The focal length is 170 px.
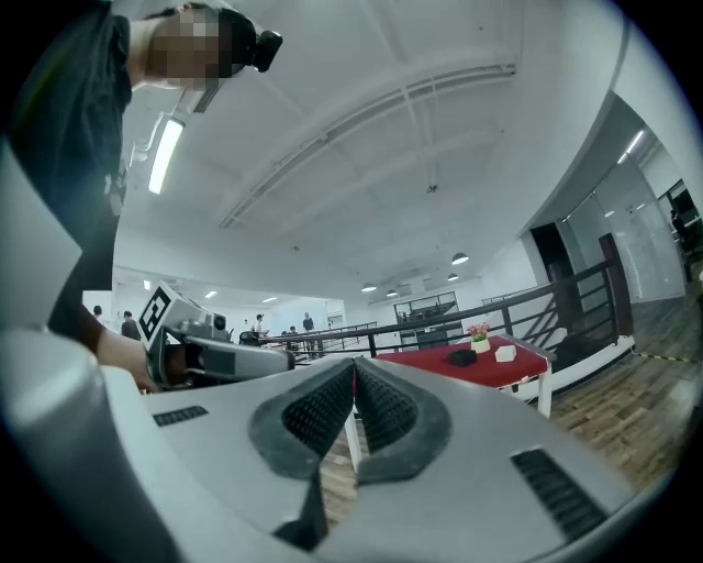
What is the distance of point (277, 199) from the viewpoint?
9.863ft

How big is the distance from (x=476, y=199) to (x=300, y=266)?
214.72 inches

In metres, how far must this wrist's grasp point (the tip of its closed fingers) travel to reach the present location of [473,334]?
1.22

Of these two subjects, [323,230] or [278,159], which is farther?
[323,230]

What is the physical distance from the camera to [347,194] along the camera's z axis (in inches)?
127.79

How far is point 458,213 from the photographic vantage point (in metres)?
4.24

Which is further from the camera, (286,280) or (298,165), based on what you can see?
(286,280)

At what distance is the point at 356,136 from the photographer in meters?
2.09

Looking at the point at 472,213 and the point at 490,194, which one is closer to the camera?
the point at 490,194

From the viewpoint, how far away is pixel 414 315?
5.93 meters

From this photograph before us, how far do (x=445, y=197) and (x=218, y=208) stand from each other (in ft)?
16.81

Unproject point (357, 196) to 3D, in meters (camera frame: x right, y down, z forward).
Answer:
(0.098, -1.741, 3.340)

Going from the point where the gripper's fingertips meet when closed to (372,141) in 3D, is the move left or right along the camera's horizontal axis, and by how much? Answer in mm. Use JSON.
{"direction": "right", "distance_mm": 325}

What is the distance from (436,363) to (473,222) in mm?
5607

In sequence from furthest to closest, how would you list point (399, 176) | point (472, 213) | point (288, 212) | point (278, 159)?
point (472, 213)
point (288, 212)
point (399, 176)
point (278, 159)

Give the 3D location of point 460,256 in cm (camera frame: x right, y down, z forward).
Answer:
(308.4, -59.5, 423.7)

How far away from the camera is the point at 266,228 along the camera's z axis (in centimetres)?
376.0

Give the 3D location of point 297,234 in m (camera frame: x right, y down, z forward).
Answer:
(-1.507, -1.156, 4.274)

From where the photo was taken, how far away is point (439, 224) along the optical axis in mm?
4689

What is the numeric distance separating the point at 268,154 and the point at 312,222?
204.1cm

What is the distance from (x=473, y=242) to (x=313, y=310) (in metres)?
6.45

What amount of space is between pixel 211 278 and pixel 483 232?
7615mm

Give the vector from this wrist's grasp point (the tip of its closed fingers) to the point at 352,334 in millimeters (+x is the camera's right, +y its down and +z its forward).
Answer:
(-4, 648, 1858)

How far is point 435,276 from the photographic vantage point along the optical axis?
6.26 meters

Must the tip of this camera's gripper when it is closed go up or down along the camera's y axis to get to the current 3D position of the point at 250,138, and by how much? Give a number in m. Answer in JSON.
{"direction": "up", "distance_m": 1.995}

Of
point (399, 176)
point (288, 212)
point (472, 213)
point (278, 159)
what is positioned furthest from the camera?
point (472, 213)

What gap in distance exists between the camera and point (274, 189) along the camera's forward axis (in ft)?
9.02
